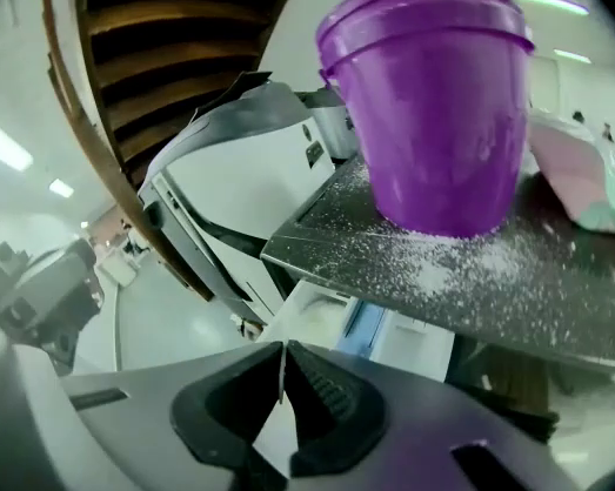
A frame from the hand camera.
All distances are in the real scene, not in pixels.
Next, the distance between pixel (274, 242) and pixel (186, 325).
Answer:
148.8 centimetres
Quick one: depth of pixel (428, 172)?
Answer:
10.9 centimetres
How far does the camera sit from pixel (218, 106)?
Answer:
40.3 centimetres
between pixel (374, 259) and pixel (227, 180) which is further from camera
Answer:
pixel (227, 180)
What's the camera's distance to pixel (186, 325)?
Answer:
115.8 centimetres
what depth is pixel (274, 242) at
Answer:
19.9 centimetres
